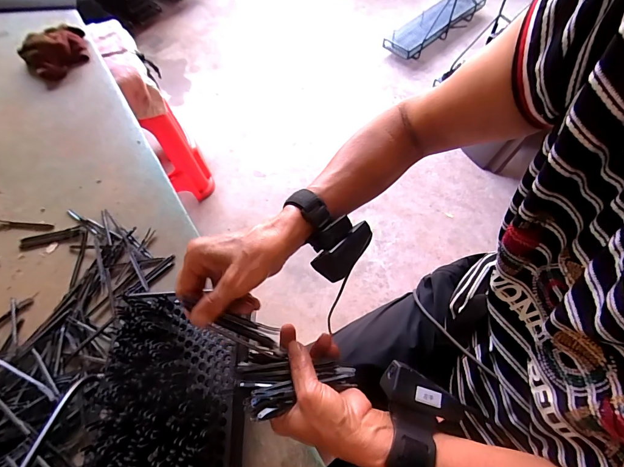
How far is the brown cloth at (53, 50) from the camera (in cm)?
68.3
